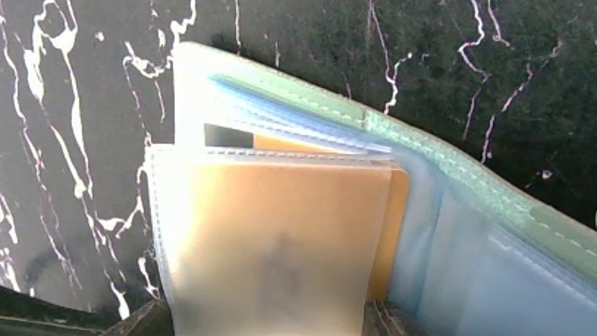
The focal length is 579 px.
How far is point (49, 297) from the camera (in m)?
0.34
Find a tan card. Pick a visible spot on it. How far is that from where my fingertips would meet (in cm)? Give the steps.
Where the fingertips would meet: at (268, 311), depth ≈ 14.9 cm
Tan card: at (279, 249), depth ≈ 13.2 cm
Forward = object depth − fingertip depth = 13.2 − 14.9 = -1.7 cm
Right of the fingertips ≈ 0.3 cm
Down from the fingertips ≈ -1.6 cm
Distance = √(forward² + right² + down²) = √((-1.7)² + 0.3² + (-1.6)²) = 2.4 cm
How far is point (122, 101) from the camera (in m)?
0.19
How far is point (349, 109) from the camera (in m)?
0.13
